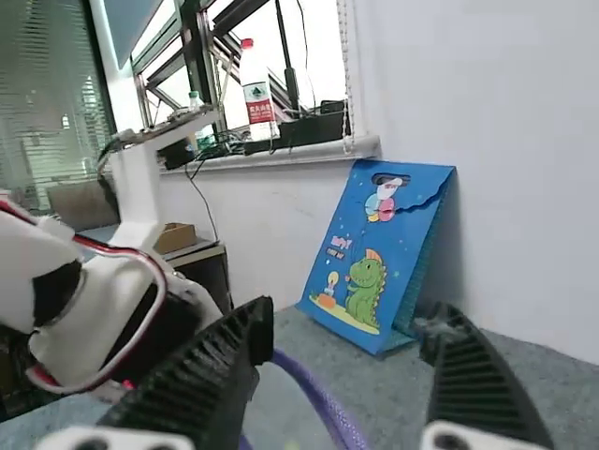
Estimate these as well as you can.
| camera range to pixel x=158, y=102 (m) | 2.16 |
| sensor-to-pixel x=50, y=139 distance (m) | 2.29 |
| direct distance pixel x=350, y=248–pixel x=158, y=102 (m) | 1.87 |
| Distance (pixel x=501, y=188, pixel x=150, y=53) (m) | 1.93 |
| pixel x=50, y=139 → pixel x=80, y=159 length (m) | 0.18 |
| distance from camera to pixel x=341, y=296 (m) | 0.61 |
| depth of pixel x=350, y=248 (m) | 0.63 |
